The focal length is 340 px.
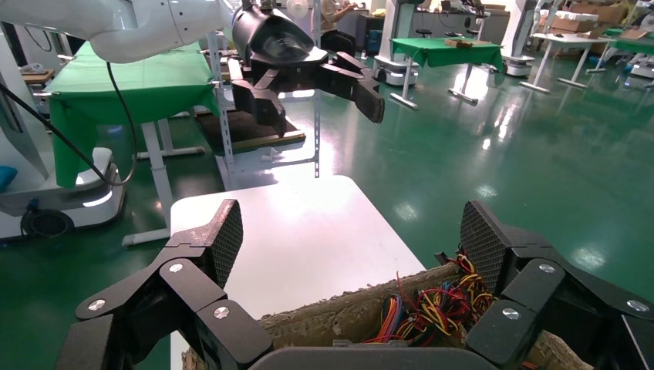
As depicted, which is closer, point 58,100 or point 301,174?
point 58,100

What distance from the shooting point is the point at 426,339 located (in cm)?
40.9

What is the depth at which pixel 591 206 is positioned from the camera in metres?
2.145

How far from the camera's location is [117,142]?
2635mm

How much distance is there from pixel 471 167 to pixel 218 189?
1.798 m

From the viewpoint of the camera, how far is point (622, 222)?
2.011 m

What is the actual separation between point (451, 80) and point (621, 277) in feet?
11.000

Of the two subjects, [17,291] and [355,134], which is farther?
[355,134]

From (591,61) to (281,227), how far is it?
6.687 metres

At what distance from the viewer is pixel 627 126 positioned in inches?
130.11

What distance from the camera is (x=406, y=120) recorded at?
3.212 metres

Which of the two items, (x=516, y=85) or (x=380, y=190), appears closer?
(x=380, y=190)

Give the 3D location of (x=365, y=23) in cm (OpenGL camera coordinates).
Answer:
(52.6, 237.6, -481.0)

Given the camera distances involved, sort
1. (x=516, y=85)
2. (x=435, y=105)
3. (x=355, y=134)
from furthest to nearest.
(x=516, y=85)
(x=435, y=105)
(x=355, y=134)

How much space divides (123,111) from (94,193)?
1.932ft

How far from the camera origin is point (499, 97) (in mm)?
3913

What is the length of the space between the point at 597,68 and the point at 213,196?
6.245 meters

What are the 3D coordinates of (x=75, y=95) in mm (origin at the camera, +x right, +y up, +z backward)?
(-948, 350, -1243)

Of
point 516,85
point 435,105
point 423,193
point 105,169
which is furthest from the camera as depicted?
point 516,85

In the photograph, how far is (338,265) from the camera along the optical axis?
807mm

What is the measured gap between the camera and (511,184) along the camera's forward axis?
7.626ft

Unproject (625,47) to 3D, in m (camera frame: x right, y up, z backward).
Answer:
(4.144, 1.979, -4.662)

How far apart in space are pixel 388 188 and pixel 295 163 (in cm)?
71.7
